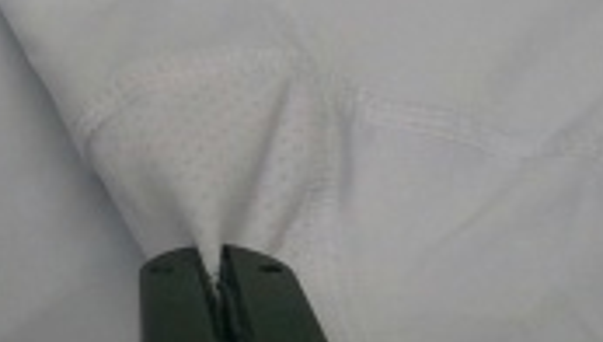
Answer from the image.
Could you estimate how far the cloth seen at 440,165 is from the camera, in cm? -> 13.4
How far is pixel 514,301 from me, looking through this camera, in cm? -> 11.6
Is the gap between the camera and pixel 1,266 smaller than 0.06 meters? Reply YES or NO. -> NO
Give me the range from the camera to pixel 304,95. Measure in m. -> 0.133
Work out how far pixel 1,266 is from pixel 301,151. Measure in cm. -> 5.2
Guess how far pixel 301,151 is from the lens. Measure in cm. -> 12.4
